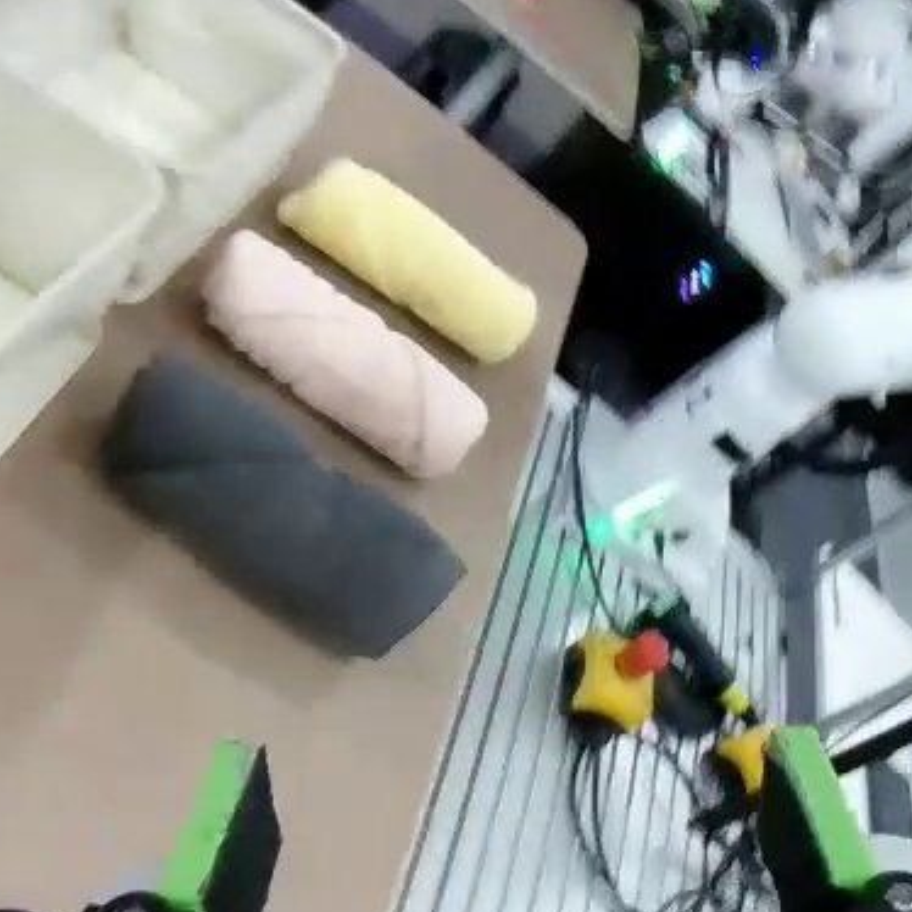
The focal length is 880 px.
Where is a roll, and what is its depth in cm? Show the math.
Location: (347, 213)
Edge pixels: (311, 184), (526, 336)
Size in pixels = sqrt((526 - 311)^2 + (336 - 184)^2) = 263 px
Physical size: about 21.7 cm
Distance from the camera = focal length * physical size / size in pixels = 880 * 21.7 / 263 = 72.6 cm
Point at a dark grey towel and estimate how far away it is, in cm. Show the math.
Location: (298, 535)
Edge pixels: (119, 408), (422, 620)
Size in pixels = sqrt((422 - 119)^2 + (620 - 408)^2) = 370 px
Physical size: about 20.6 cm
Distance from the camera = focal length * physical size / size in pixels = 880 * 20.6 / 370 = 49.0 cm
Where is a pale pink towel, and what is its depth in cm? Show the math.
Location: (281, 315)
Edge pixels: (212, 269), (469, 446)
Size in pixels = sqrt((469 - 212)^2 + (446 - 269)^2) = 312 px
Physical size: about 21.4 cm
Distance from the camera = focal length * physical size / size in pixels = 880 * 21.4 / 312 = 60.4 cm
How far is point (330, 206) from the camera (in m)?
0.665
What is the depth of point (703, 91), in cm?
178.4
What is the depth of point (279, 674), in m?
0.493
